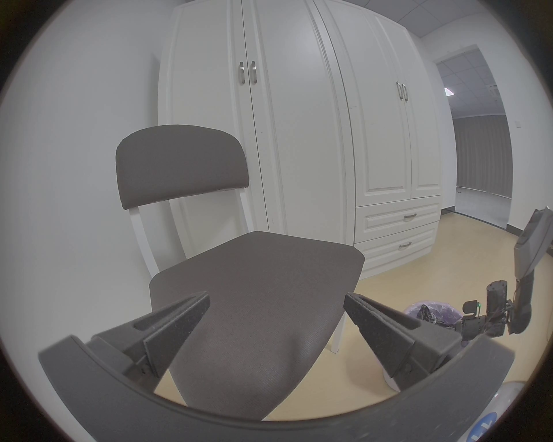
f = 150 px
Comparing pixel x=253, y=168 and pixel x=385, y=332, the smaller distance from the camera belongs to pixel x=385, y=332.
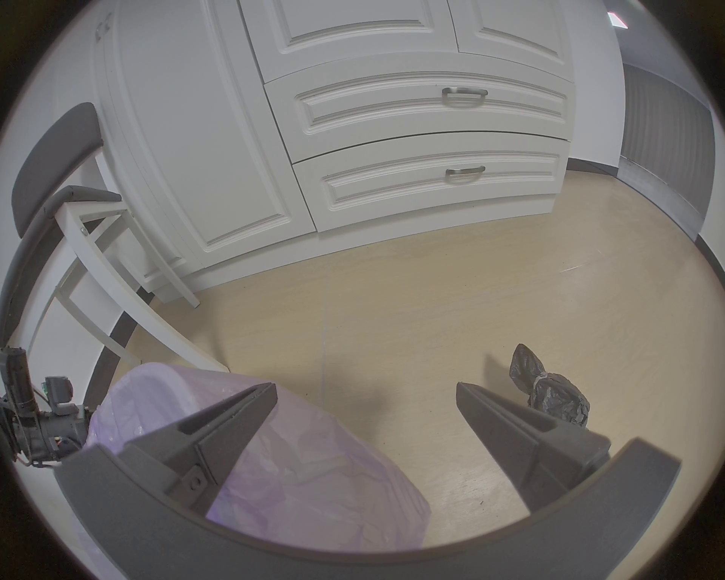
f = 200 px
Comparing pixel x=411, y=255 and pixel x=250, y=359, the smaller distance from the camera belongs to pixel x=250, y=359.
